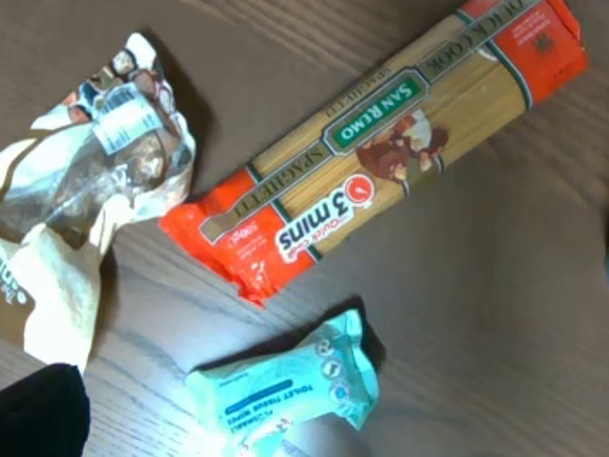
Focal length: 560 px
depth at the slanting spaghetti packet near 378,147 (meters) ... 0.366
depth at the point at 52,166 (meters) ... 0.387
depth at the point at 163,168 (meters) ... 0.365
depth at the point at 268,125 (meters) ... 0.406
depth at the point at 12,183 (meters) ... 0.399
depth at the point at 387,49 (meters) ... 0.402
the point at 380,219 z-depth (meters) ... 0.406
distance camera to the point at 192,306 (meters) ... 0.411
